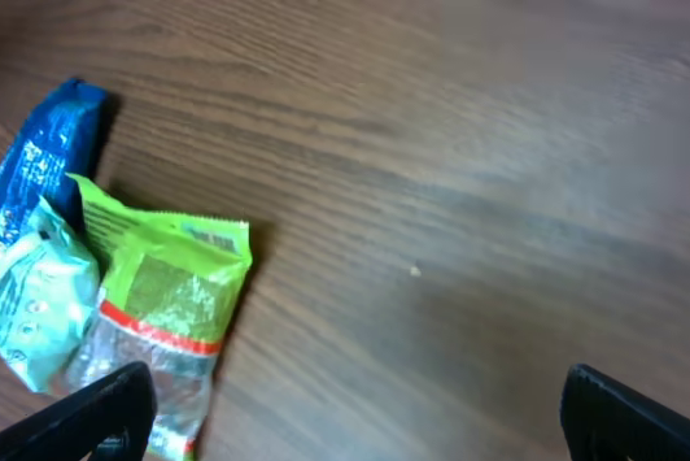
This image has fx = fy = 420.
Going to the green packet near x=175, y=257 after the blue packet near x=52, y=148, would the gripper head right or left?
Right
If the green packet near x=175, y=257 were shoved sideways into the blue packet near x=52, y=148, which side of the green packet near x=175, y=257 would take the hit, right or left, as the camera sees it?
Left
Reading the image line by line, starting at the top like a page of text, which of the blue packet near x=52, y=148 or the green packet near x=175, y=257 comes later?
The green packet
